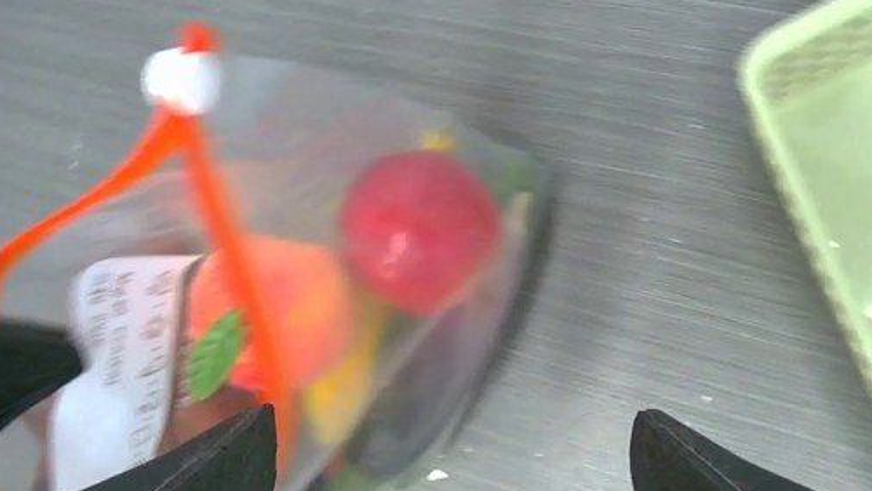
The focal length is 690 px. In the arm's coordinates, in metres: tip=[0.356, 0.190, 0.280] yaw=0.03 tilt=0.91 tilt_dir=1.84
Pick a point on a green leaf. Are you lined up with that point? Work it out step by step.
Green leaf: pixel (213, 356)
Where the gripper would land if lowered vertically: (590, 366)
Offset right in the picture ≈ -0.139 m
Offset up in the picture ≈ 0.010 m
Picture right, in the arm's axes = (cos(yaw), sin(yaw)) = (cos(0.03), sin(0.03)) = (1.000, 0.030)
Picture up, in the arm's axes = (-sin(yaw), cos(yaw)) = (-0.030, 1.000)
Move = offset right × picture right + offset up × picture up = -0.139 × (1.000, 0.030) + 0.010 × (-0.030, 1.000) = (-0.139, 0.006) m
New position = tip + move = (0.356, 0.190) + (-0.139, 0.006) = (0.217, 0.196) m
Length of the move = √((-0.139)² + 0.006²) = 0.139 m
Lined up (within 0.02 m)? 0.139 ≥ 0.02, so no
